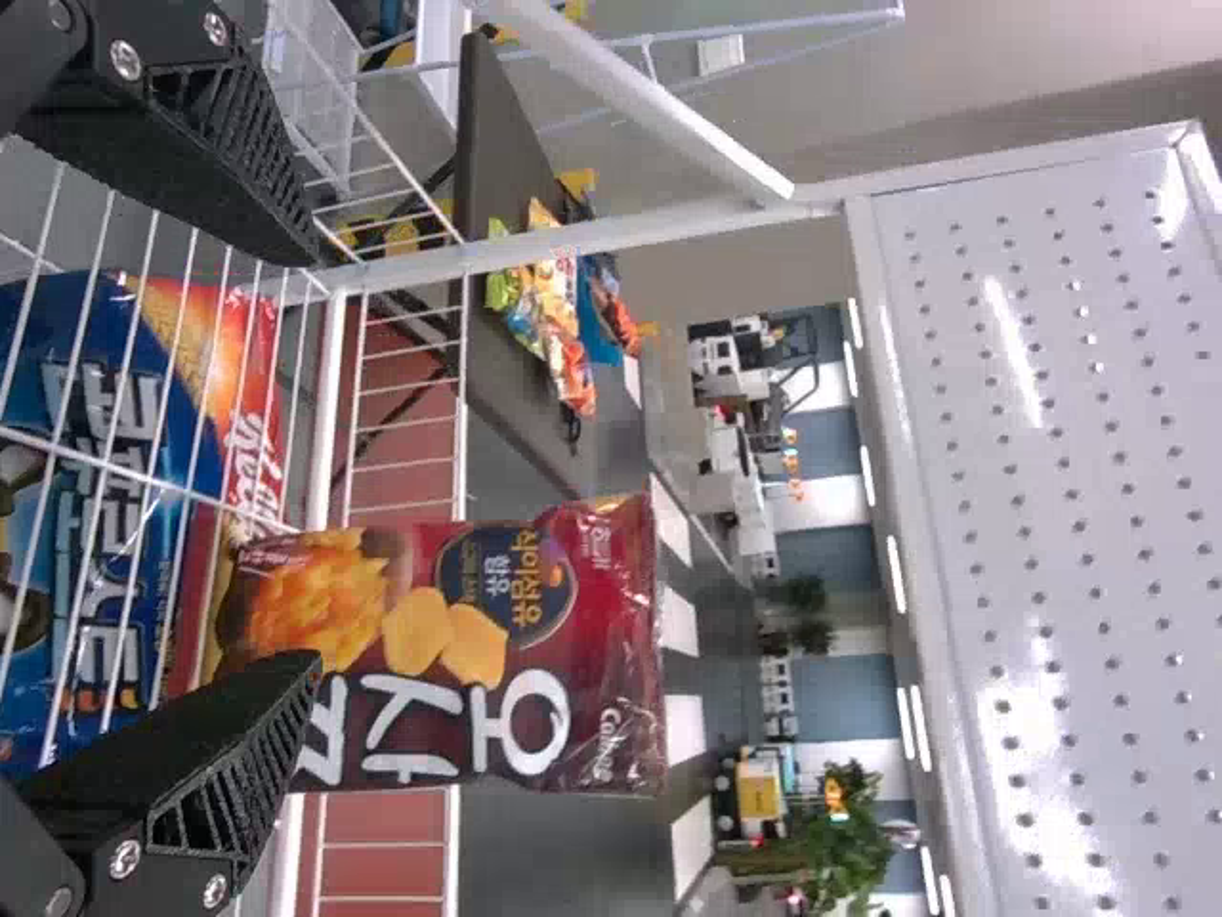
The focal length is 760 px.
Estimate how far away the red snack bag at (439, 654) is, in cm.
36.7
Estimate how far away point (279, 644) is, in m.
0.35
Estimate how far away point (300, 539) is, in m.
0.37
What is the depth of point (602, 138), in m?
2.02
